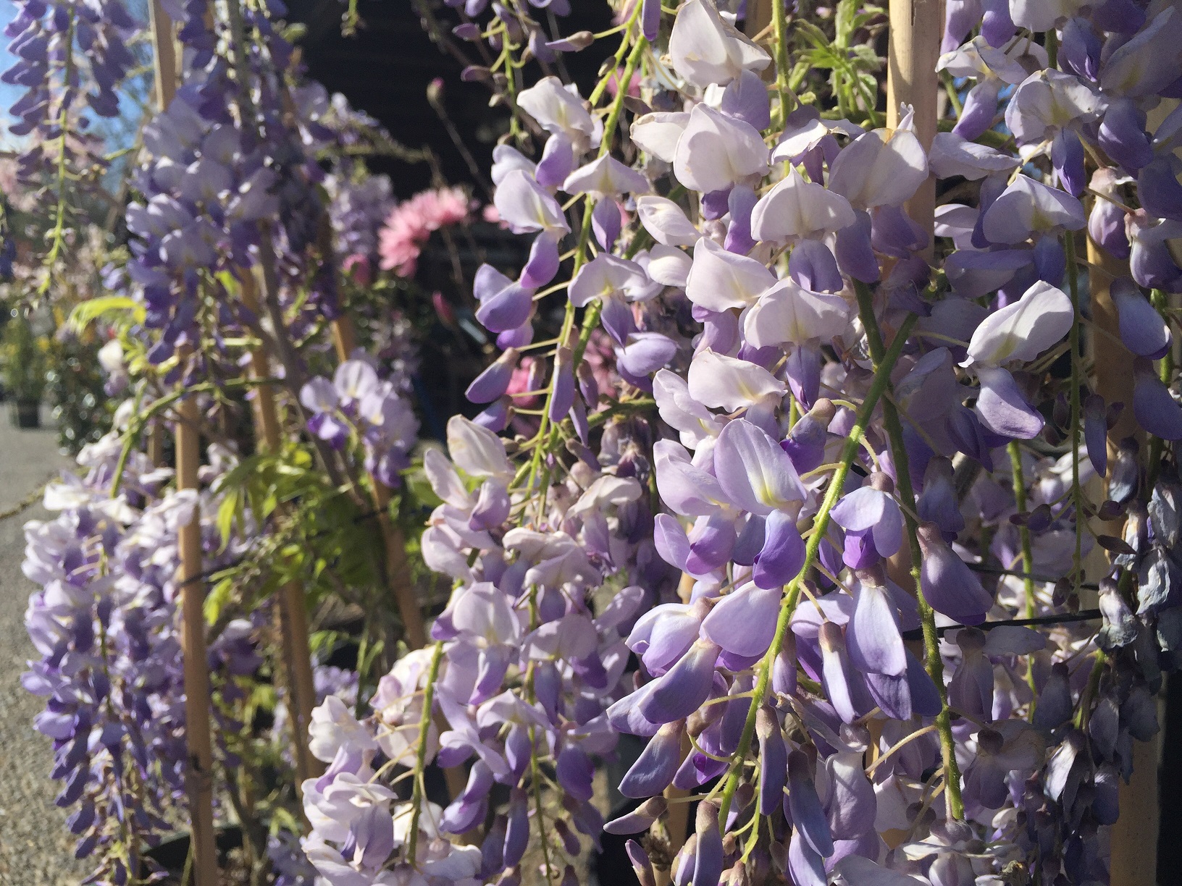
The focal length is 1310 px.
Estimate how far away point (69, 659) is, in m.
0.470
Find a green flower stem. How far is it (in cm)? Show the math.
Location: (916, 551)
Edges: (860, 282), (959, 816)
Apparent span = √((959 - 860)² + (816 - 282)²) = 543 px
True span ≈ 11.6 cm
Distance from the camera = focal length · true span / apparent span = 1310 · 11.6 / 543 = 28.0 cm
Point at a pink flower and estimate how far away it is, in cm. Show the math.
Location: (418, 226)
Edges: (382, 260), (459, 188)
Apparent span = √((459 - 382)² + (260 - 188)²) = 105 px
True span ≈ 6.4 cm
Distance from the camera = focal length · true span / apparent span = 1310 · 6.4 / 105 = 79.8 cm
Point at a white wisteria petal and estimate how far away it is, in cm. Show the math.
Location: (1023, 327)
Edges: (962, 364), (1070, 299)
Apparent span = √((1070 - 962)² + (364 - 299)²) = 126 px
True span ≈ 2.7 cm
Distance from the camera = focal length · true span / apparent span = 1310 · 2.7 / 126 = 28.1 cm
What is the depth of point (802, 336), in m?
0.282
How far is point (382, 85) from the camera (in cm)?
116.3
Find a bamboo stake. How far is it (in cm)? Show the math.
Location: (289, 590)
Edges: (250, 274), (303, 792)
Apparent span = √((303 - 250)² + (792 - 274)²) = 521 px
True span ≈ 21.8 cm
Distance from the camera = focal length · true span / apparent span = 1310 · 21.8 / 521 = 54.8 cm
